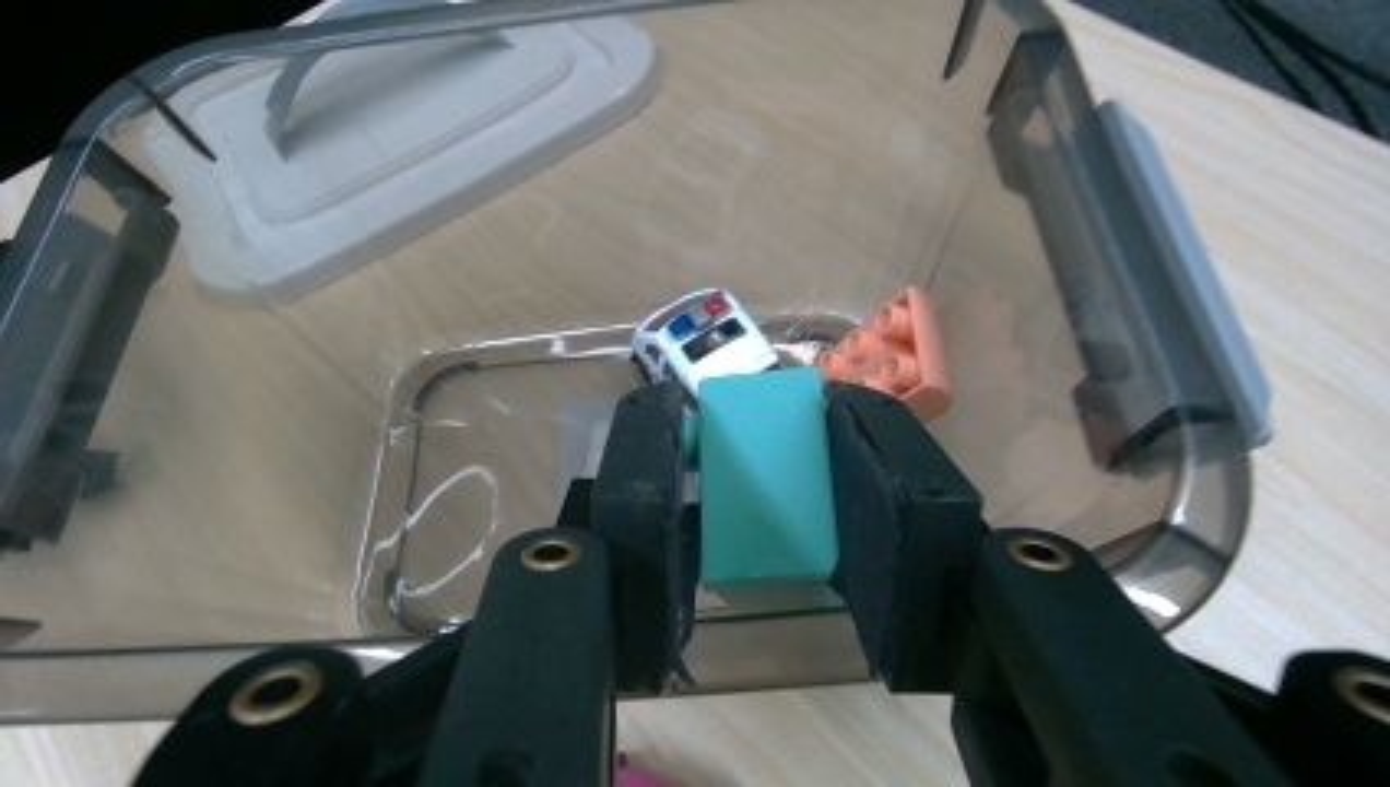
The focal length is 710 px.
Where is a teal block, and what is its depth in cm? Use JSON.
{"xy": [762, 493], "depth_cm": 9.4}
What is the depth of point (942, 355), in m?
0.205
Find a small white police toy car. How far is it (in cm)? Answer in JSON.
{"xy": [706, 336], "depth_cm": 22.9}
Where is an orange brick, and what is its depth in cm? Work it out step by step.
Pixel: (893, 352)
Edges: (866, 322), (937, 416)
Size in pixels = sqrt((937 - 866)^2 + (416 - 322)^2) = 118 px
Actual size: about 3.5 cm
Distance from the camera = focal length * actual size / size in pixels = 710 * 3.5 / 118 = 21.1 cm
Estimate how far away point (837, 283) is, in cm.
28.3
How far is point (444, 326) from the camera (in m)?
0.292
